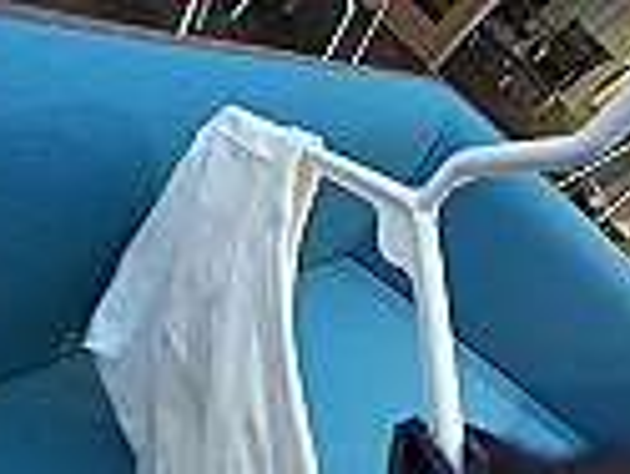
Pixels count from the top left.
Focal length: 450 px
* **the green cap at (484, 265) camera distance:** no green cap in view
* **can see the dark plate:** no
